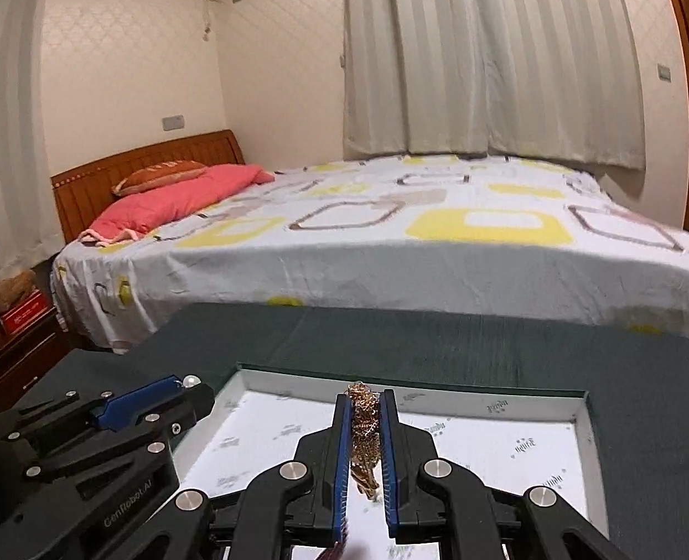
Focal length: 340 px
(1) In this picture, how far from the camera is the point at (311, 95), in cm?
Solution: 182.3
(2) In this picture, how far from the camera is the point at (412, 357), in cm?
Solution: 37.0
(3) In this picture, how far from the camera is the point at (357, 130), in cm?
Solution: 176.5
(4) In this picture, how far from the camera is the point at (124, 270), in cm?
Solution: 77.8
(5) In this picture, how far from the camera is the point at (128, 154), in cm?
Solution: 139.5
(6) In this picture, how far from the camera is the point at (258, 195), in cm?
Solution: 123.9
